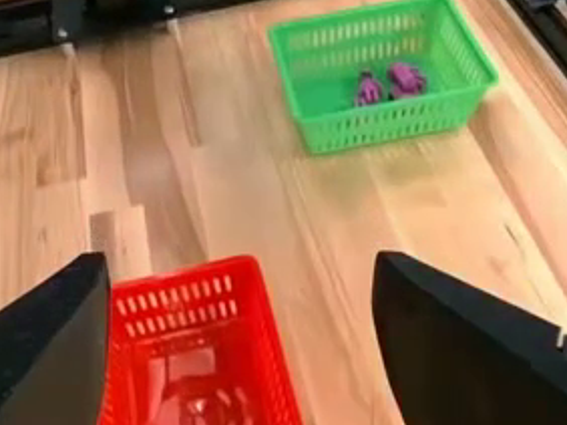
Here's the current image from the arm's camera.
- Could you tell me whether the green basket would fit into a gap 39 centimeters wide?
A: No B: Yes
- B
- What's the camera's distance to the green basket?
A: 122.0 centimeters B: 55.9 centimeters
- B
